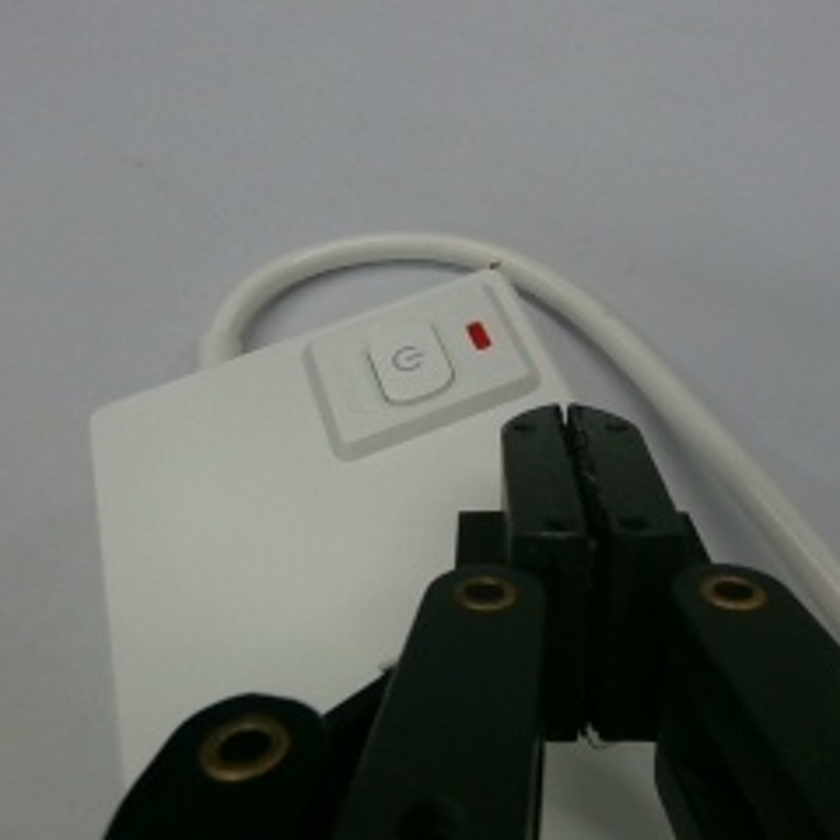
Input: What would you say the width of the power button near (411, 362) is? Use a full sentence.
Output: The breadth of the power button near (411, 362) is about 0.5 inches.
